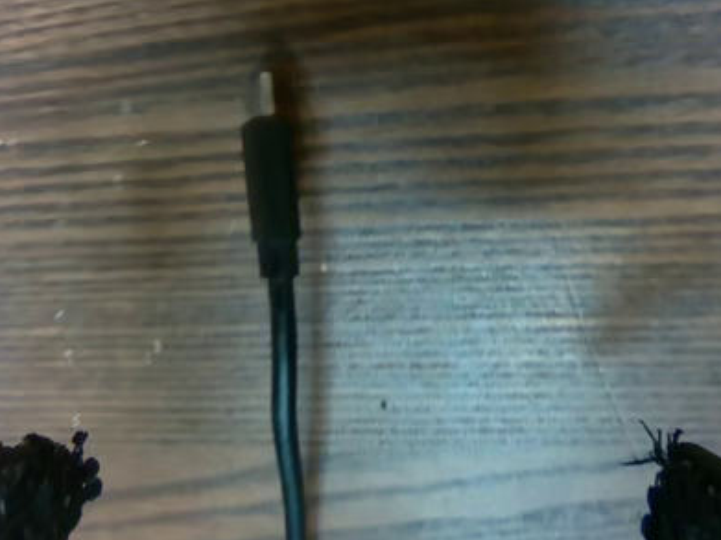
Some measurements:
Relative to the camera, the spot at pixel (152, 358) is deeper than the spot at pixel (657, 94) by 3.9 cm.
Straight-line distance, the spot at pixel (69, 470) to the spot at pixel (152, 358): 4.1 cm.
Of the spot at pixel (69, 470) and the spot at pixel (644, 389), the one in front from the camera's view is the spot at pixel (69, 470).
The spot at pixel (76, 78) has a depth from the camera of 10.6 cm.
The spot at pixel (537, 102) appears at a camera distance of 9.7 cm.
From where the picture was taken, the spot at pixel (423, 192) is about 10.6 cm away.
